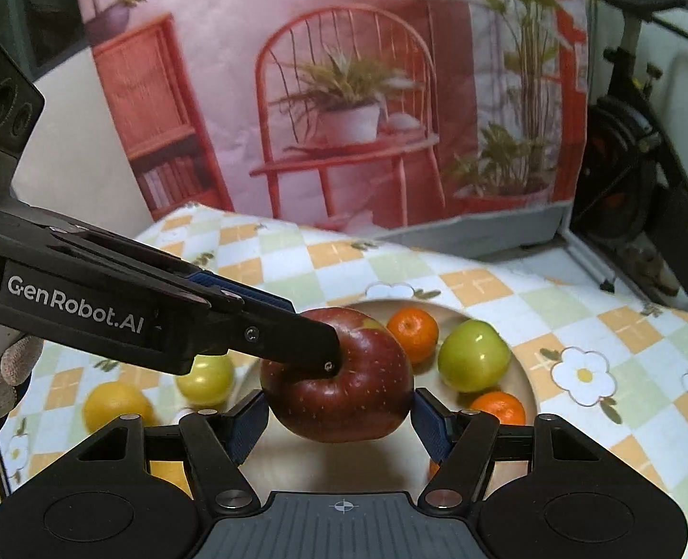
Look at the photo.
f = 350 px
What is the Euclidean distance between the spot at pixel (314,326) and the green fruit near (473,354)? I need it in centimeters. 12.7 centimeters.
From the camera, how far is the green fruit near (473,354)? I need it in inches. 8.1 inches.
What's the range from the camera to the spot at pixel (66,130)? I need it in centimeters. 84.6 centimeters.
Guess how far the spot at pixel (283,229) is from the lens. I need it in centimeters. 47.3 centimeters.
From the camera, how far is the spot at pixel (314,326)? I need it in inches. 4.7 inches.
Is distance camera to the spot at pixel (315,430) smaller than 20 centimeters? Yes.
